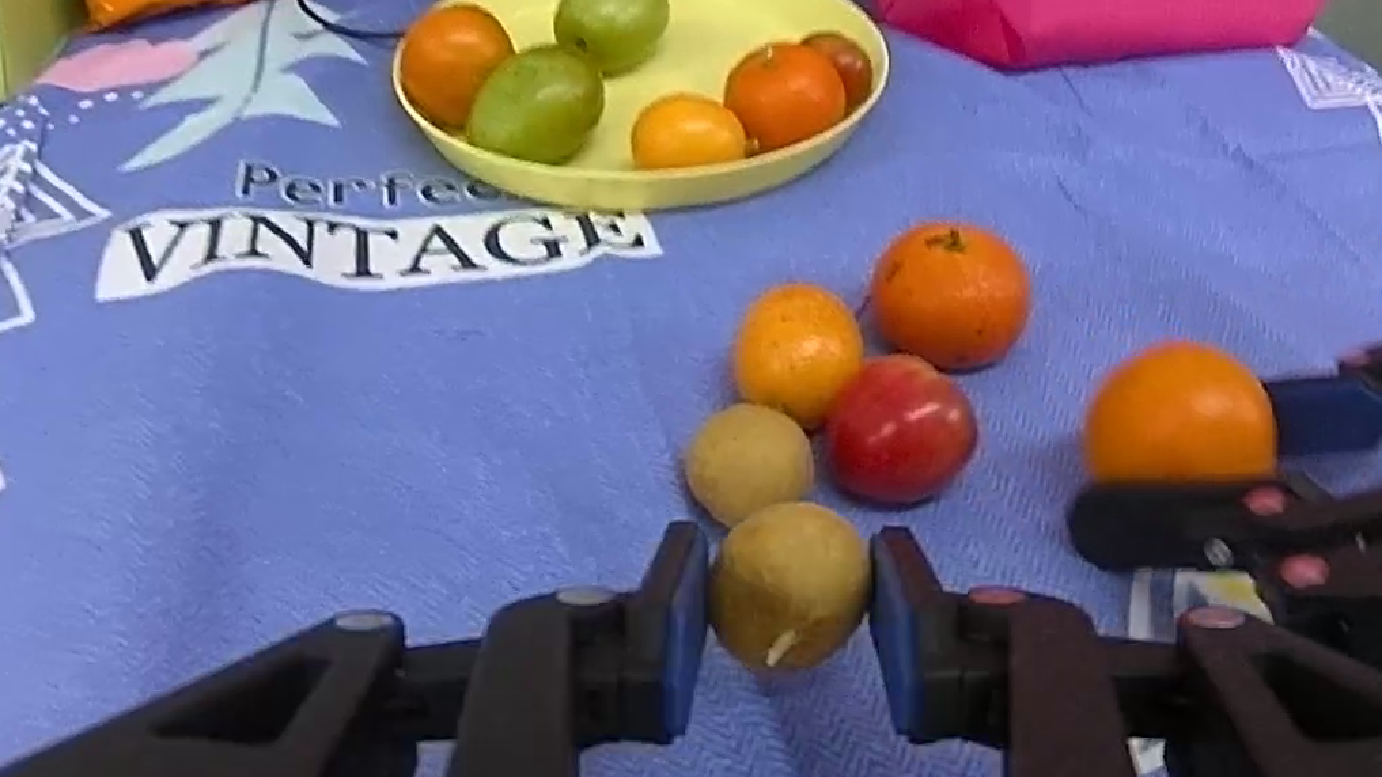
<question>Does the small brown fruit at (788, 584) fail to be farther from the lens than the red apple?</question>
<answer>yes</answer>
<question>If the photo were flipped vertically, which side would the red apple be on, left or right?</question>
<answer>right</answer>
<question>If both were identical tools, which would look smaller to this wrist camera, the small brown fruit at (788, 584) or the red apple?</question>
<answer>the red apple</answer>
